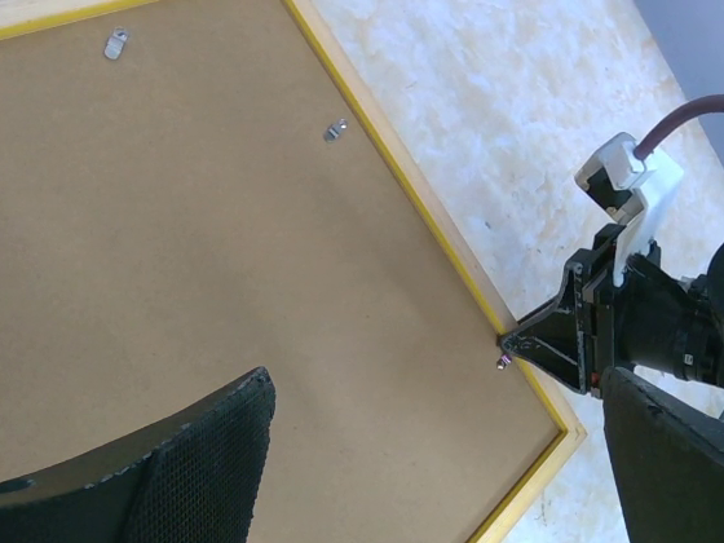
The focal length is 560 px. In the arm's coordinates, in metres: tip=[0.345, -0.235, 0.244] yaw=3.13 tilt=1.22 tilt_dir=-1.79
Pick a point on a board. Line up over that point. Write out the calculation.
Board: pixel (145, 244)
Going straight down, the gripper lands at: (255, 434)
Error right in the image ≈ -0.074 m
Error up in the image ≈ 0.104 m
Image right, in the arm's axes = (cos(yaw), sin(yaw)) = (cos(3.13), sin(3.13)) = (-1.000, 0.012)
Image up, in the arm's axes = (-sin(yaw), cos(yaw)) = (-0.012, -1.000)
Move = error right × image right + error up × image up = -0.074 × (-1.000, 0.012) + 0.104 × (-0.012, -1.000) = (0.073, -0.105) m
Target = tip + move = (0.345, -0.235) + (0.073, -0.105) = (0.418, -0.340) m
Distance to move = √(0.073² + (-0.105)²) = 0.128 m
Lined up already (within 0.02 m)? 0.128 ≥ 0.02, so no
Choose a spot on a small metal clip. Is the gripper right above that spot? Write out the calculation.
Small metal clip: pixel (115, 44)
Going straight down, the gripper lands at: (255, 434)
Error right in the image ≈ -0.110 m
Error up in the image ≈ 0.228 m
Image right, in the arm's axes = (cos(yaw), sin(yaw)) = (cos(3.13), sin(3.13)) = (-1.000, 0.012)
Image up, in the arm's axes = (-sin(yaw), cos(yaw)) = (-0.012, -1.000)
Move = error right × image right + error up × image up = -0.110 × (-1.000, 0.012) + 0.228 × (-0.012, -1.000) = (0.107, -0.229) m
Target = tip + move = (0.345, -0.235) + (0.107, -0.229) = (0.452, -0.464) m
Distance to move = √(0.107² + (-0.229)²) = 0.253 m
Lined up (within 0.02 m)? 0.253 ≥ 0.02, so no
